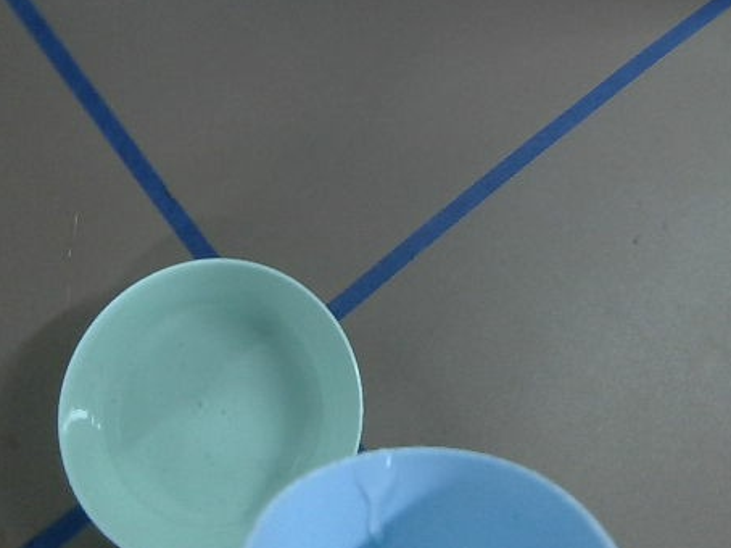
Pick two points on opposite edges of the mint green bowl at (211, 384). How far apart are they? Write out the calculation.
Real span ~ 12.0 cm
Edges: (89, 513), (316, 298)
Span in pixels = sqrt((316 - 89)**2 + (513 - 298)**2) = 313 px
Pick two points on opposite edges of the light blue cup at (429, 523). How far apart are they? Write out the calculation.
Real span ~ 7.5 cm
Edges: (258, 523), (596, 523)
Span in pixels = 596 - 258 = 338 px
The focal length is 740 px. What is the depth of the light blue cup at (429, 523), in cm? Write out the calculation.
Depth = focal length * real span / span in pixels = 740 * 7.5 / 338 = 16.4 cm
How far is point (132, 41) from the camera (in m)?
0.387
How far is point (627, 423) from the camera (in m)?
0.372
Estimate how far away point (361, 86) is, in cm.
40.2
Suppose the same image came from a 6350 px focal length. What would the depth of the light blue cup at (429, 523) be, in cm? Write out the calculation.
Depth = focal length * real span / span in pixels = 6350 * 7.5 / 338 = 140.9 cm
